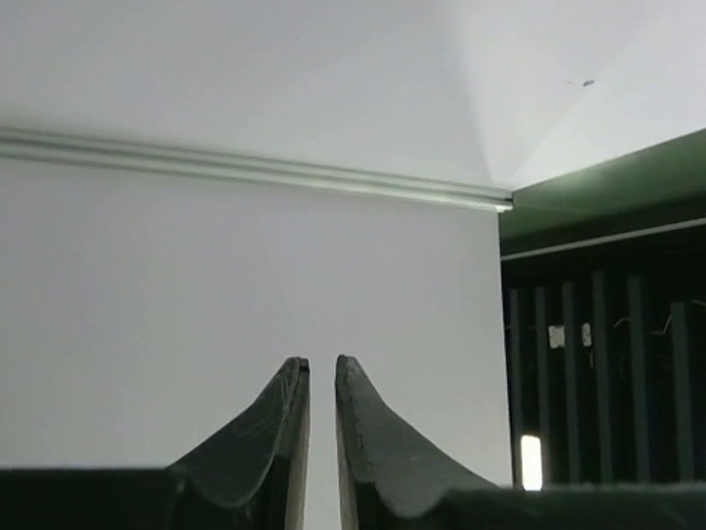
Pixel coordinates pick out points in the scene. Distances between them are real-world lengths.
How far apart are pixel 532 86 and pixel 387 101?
0.521 ft

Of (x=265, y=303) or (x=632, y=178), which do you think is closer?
(x=265, y=303)

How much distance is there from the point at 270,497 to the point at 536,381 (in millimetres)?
3420

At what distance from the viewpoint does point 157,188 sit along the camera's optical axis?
810 millimetres

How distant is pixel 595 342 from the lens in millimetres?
2989

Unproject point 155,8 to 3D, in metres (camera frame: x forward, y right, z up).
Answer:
(0.482, -0.163, 0.211)

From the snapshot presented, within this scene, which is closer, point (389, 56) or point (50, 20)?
point (50, 20)

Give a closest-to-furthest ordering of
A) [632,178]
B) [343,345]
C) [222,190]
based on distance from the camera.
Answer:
[222,190] < [343,345] < [632,178]

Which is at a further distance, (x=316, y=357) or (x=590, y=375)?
(x=590, y=375)

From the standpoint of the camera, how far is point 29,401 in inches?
27.41

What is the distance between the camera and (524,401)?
3.32 metres

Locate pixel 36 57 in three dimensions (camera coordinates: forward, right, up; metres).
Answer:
(0.552, -0.304, 0.199)

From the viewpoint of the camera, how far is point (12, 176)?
28.45 inches

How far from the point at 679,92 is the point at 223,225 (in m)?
0.59

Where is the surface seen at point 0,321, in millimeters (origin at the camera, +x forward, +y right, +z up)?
(694, -435, -69)

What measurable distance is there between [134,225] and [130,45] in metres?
0.30

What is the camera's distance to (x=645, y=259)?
285.2cm

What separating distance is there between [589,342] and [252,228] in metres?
2.62

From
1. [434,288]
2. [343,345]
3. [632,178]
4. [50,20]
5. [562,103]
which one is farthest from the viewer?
[632,178]

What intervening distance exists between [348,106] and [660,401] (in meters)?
2.59

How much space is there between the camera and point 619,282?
3.00m

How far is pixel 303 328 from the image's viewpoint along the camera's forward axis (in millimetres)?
889

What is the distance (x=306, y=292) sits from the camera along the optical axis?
0.90 meters
